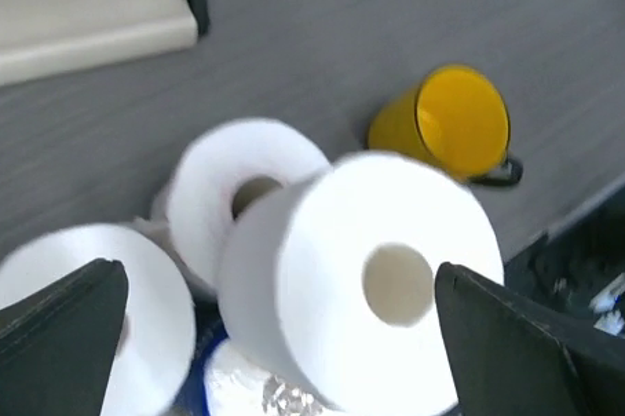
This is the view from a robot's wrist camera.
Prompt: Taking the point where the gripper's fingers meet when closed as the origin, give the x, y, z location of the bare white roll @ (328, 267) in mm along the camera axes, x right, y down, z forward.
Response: (18, 5, 63)

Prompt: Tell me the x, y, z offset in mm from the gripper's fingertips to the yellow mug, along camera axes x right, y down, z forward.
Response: (143, -94, 324)

